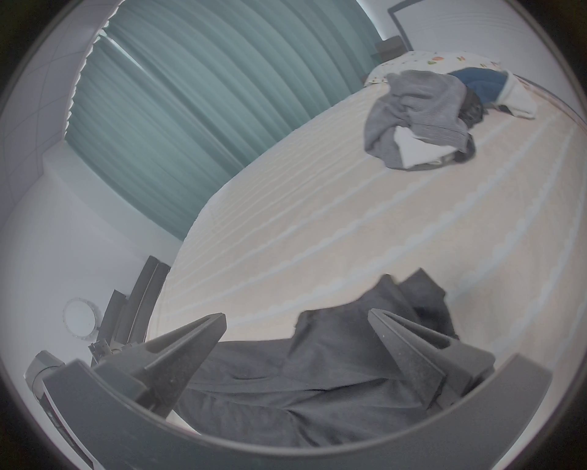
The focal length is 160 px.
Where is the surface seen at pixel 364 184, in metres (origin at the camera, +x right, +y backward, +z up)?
(0.137, -0.280, 0.097)

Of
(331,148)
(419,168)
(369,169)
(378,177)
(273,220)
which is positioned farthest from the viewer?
(331,148)

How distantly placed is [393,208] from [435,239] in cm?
7.9

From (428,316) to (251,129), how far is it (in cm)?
156.2

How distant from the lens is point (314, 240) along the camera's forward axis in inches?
10.97

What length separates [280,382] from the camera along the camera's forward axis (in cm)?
14.9

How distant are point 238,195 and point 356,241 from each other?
2.223 ft

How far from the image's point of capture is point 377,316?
77 millimetres

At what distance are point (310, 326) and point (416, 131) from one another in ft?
1.08

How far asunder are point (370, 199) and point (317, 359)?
246 mm

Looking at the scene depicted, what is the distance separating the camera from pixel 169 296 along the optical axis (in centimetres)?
59.5

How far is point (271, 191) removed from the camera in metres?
0.53

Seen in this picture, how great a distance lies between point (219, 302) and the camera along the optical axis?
0.34 m

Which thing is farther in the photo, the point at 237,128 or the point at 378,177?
the point at 237,128

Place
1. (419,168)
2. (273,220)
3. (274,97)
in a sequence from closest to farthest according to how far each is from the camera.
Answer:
(419,168), (273,220), (274,97)

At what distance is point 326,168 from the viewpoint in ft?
1.31

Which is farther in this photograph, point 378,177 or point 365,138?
point 365,138

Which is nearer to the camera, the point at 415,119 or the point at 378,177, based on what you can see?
the point at 415,119

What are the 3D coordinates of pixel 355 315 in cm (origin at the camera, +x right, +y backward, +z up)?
(6.7, -15.2, -8.6)

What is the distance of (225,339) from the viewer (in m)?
0.26

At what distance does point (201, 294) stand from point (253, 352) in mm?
303

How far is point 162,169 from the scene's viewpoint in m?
1.36

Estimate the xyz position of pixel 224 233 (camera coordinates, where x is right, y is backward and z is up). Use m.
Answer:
(-0.261, -0.572, 0.008)
